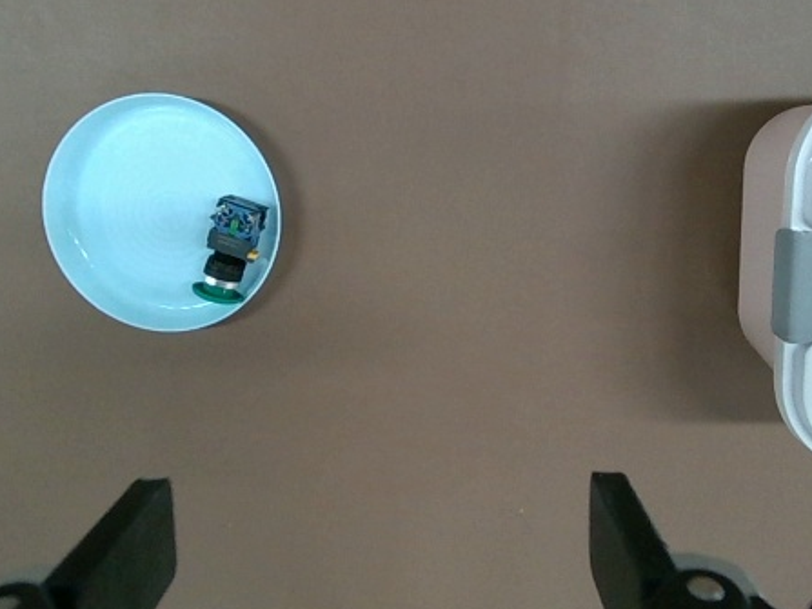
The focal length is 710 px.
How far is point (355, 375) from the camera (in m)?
0.57
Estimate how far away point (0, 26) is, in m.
0.54
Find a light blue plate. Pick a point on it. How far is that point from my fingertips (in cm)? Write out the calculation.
Where the fingertips would meet: at (386, 488), depth ≈ 16.4 cm
Light blue plate: at (137, 177), depth ≈ 54.9 cm
Ahead = object depth - fingertip depth = 54.9 - 16.4 = 38.5 cm
Right of the fingertips ≈ -21.9 cm
Down from the fingertips ≈ -9.8 cm
Distance = √(ahead² + right² + down²) = √(38.5² + (-21.9)² + (-9.8)²) = 45.4 cm
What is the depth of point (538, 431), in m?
0.58
